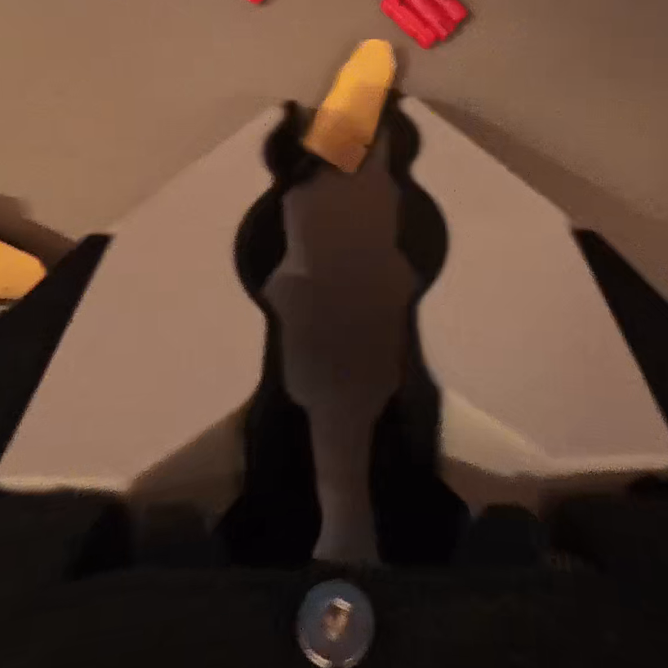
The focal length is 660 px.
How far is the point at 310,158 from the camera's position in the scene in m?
0.148

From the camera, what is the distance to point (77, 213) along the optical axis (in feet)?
0.496

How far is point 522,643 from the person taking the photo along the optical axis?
0.056 meters

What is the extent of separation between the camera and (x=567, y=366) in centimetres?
7.8

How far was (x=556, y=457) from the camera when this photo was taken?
0.070 m

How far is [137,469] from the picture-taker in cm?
7.0

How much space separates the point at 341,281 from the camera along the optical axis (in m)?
0.153
